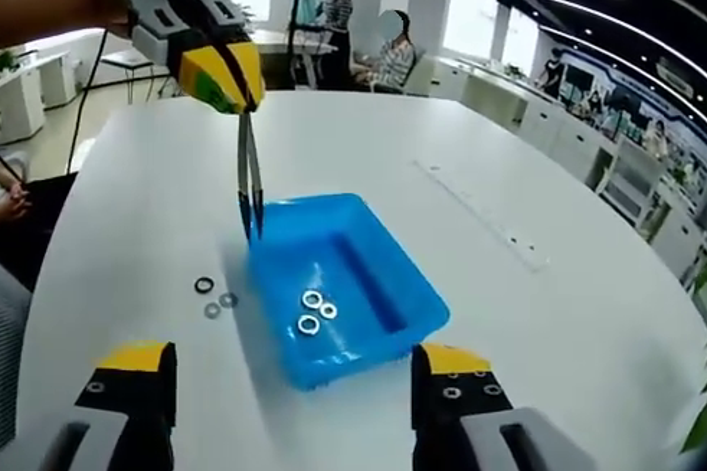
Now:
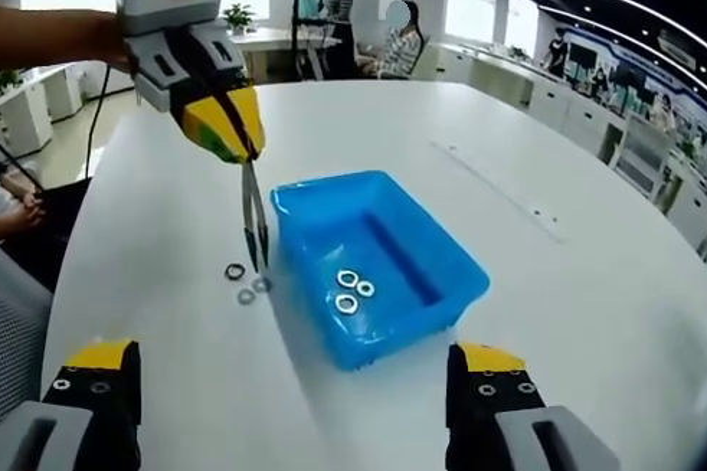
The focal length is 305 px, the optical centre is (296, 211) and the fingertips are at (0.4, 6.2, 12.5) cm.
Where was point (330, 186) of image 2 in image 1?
[305, 207]
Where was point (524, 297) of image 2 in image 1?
[491, 327]
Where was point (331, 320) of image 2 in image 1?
[292, 340]
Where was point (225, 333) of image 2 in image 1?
[191, 345]
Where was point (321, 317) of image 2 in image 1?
[282, 336]
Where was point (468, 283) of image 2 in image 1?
[430, 313]
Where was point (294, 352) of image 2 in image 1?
[254, 369]
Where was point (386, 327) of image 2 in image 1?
[346, 350]
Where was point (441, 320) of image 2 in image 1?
[401, 348]
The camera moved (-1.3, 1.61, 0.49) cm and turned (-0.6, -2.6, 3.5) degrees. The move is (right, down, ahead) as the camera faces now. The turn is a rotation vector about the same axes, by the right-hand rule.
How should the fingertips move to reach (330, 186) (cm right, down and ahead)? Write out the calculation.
Same point in image 1: (305, 207)
Lens distortion: small
Without the rotation = (305, 207) rotated by (0.6, 2.6, -3.5) degrees = (319, 203)
Parallax in y = 203 − 186 = 17 px
Pixels from centre = 203 − 211 = -8 px
Depth = (focal length × move down − pixels from centre × move ahead) / parallax = (305 × 1.61 − (-8) × 0.49) / 17 = (491.05 − (-3.92)) / 17 = 494.97 / 17 = 29.1 cm
Right of the camera = (x − centre x) × depth / focal length = (330 − 296) × 29.1 / 305 = 3.2 cm
Down from the camera = (y − centre y) × depth / focal length = (186 − 211) × 29.1 / 305 = -2.4 cm
Offset = (right, down, depth) − fingertips = (3.2, -2.4, 29.1) − (0.4, 6.2, 12.5) = (2.8, -8.6, 16.6) cm
If I closed now, would that point be between the fingertips? no
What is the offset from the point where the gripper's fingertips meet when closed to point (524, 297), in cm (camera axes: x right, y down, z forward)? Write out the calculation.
Same point in image 1: (491, 327)
Lens distortion: too large to triangulate
Depth by eye ≈ 22.8 cm
Right of the camera ≈ 22.3 cm
Down from the camera ≈ 8.4 cm
Offset = (right, down, depth) − fingertips = (22.3, 8.4, 22.8) − (0.4, 6.2, 12.5) = (21.9, 2.2, 10.3) cm
If I closed now, would that point be between the fingertips? no
